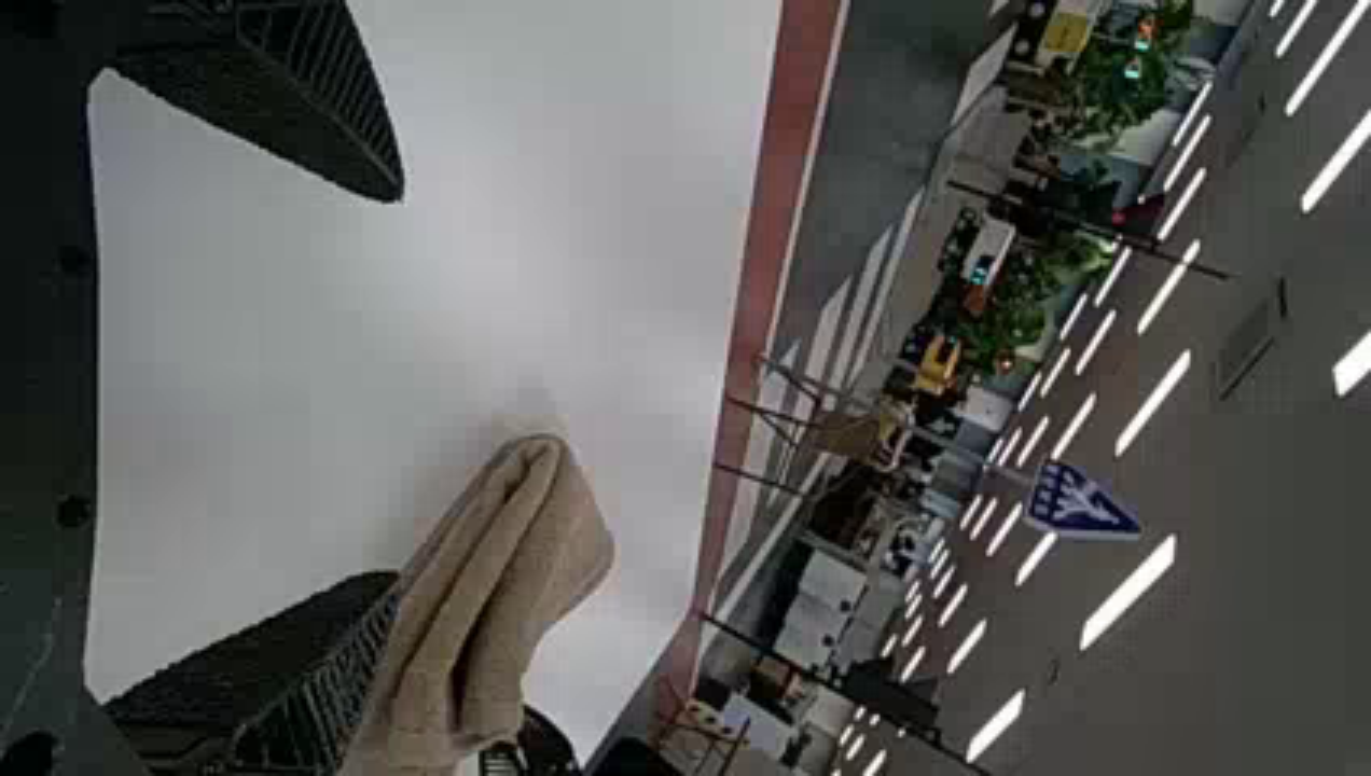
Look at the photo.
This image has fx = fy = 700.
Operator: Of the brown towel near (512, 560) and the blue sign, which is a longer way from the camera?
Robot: the blue sign
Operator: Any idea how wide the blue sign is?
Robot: roughly 1.6 ft
